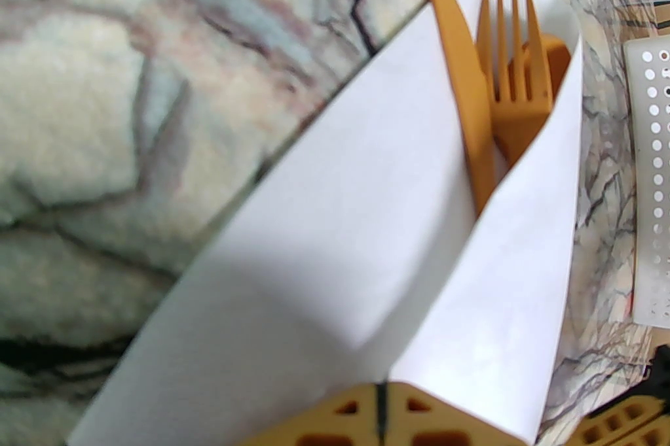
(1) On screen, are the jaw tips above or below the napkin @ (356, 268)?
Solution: Below
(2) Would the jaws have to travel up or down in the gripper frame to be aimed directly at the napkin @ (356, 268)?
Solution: Up
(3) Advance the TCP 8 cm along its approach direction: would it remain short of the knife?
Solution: Nope
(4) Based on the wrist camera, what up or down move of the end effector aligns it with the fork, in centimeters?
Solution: 4.9 cm up
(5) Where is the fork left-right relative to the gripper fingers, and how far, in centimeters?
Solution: 4.8 cm to the right
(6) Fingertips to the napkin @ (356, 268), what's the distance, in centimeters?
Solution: 2.8 cm
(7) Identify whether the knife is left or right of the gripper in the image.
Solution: Right
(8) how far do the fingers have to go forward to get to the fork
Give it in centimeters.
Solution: 5.4 cm
